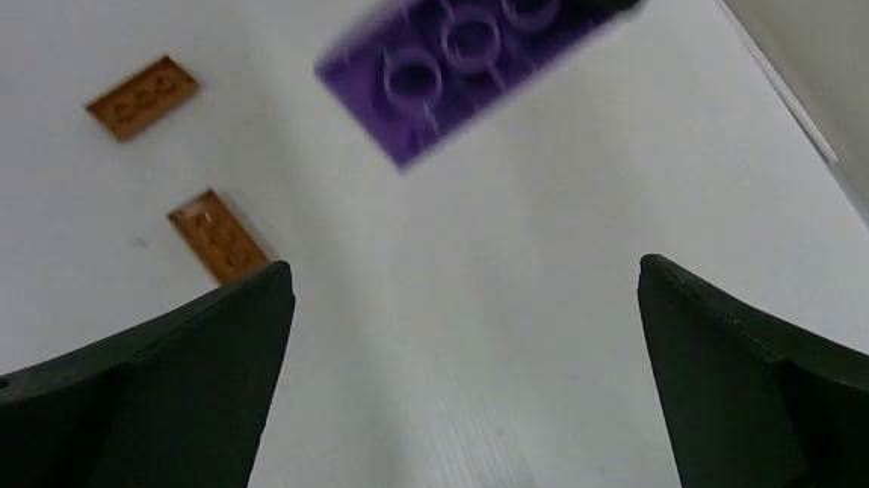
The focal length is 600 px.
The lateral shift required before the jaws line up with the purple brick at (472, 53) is 0.2cm right.
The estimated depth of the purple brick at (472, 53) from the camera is 12.8cm.
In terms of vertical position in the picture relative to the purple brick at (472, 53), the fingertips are further down.
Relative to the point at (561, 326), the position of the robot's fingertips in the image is higher.
